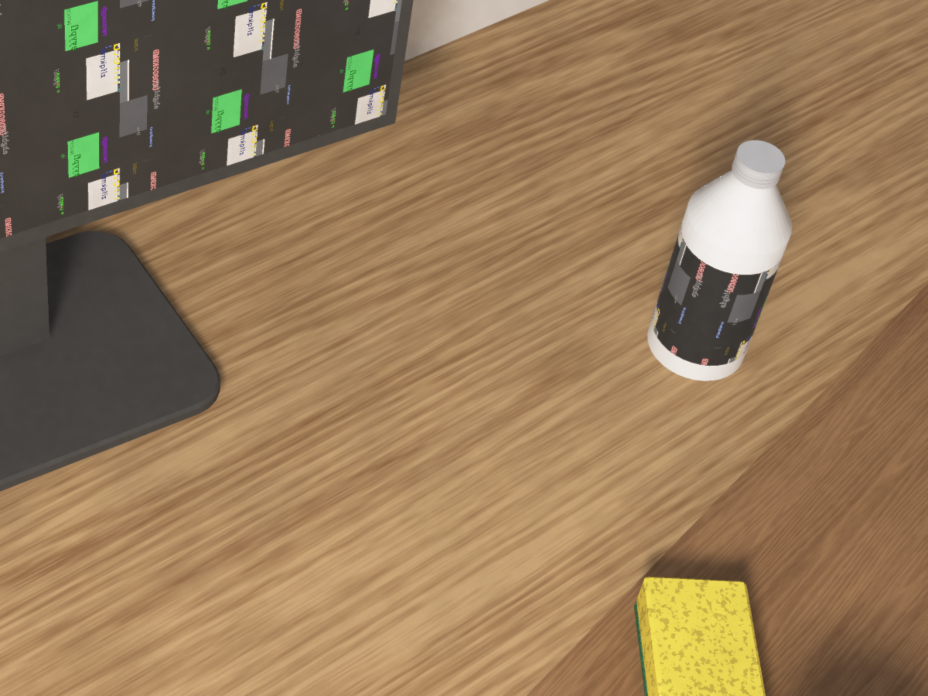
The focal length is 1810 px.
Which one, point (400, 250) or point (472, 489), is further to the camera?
point (400, 250)

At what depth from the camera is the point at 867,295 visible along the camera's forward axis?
1284mm

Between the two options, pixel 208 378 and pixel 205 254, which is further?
pixel 205 254

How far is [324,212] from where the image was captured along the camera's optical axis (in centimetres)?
126.3

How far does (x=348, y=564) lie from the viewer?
1.066 m

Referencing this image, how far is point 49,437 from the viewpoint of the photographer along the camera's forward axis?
108.5cm

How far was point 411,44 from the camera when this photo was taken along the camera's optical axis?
138.0cm

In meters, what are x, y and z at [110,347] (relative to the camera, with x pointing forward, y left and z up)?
(1.139, 0.222, 0.000)

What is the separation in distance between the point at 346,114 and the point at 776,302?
340 millimetres

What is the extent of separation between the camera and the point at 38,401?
1102mm

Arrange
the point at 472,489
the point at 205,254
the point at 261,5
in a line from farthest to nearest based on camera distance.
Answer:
1. the point at 205,254
2. the point at 472,489
3. the point at 261,5

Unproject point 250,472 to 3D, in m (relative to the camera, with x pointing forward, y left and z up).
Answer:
(1.101, 0.130, -0.075)

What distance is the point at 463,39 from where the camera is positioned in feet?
4.646

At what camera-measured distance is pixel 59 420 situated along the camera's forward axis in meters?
1.095

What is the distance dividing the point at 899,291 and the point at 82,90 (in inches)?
23.89

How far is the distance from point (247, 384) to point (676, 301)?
280mm

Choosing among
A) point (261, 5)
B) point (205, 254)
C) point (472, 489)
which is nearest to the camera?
point (261, 5)

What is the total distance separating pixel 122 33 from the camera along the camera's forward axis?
982 mm

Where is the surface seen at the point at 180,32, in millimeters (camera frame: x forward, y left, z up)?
(1005, 157, 175)

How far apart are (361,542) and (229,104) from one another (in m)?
0.271

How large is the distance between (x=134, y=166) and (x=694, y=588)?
408mm

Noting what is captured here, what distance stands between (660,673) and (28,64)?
0.477 metres
